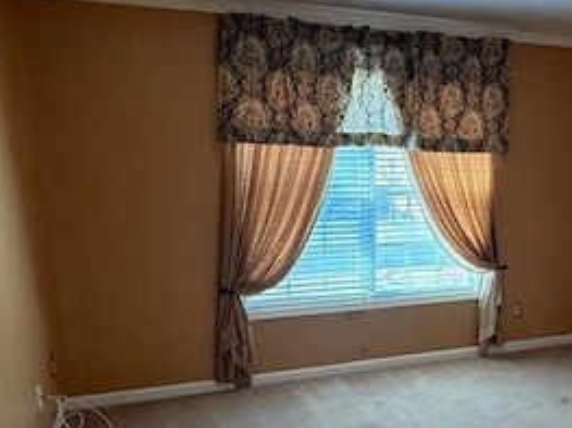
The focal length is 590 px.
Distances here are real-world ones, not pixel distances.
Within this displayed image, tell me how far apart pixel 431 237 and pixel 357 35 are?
1.39 m

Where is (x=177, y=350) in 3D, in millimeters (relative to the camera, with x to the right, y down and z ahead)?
(-644, 865, 3681)

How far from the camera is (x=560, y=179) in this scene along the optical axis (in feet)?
13.8

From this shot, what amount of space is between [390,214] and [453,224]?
17.7 inches

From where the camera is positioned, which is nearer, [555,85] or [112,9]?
[112,9]

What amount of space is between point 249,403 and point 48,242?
4.73ft

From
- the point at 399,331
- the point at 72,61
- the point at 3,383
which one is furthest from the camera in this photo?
the point at 399,331

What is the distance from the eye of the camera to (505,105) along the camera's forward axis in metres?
3.92

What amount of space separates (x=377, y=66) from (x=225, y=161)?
3.61ft

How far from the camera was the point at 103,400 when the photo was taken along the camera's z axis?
3.58 m

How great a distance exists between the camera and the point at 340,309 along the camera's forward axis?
388 centimetres

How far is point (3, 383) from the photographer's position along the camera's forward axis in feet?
7.69

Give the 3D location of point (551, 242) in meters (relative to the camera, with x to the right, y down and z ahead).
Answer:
(2.03, 0.22, 4.23)

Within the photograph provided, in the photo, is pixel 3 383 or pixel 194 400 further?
pixel 194 400

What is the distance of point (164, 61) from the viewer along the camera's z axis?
3.49 meters

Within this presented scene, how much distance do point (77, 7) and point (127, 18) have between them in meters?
0.24

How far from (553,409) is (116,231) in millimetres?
2752

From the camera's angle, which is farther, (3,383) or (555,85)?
(555,85)

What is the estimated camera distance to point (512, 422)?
3.07m

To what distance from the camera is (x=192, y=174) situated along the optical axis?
3583 mm

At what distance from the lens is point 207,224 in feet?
11.9

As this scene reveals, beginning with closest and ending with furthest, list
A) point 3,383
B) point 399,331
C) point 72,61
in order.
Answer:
point 3,383 → point 72,61 → point 399,331

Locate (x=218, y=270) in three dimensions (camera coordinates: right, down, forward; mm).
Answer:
(-383, 368, 3674)
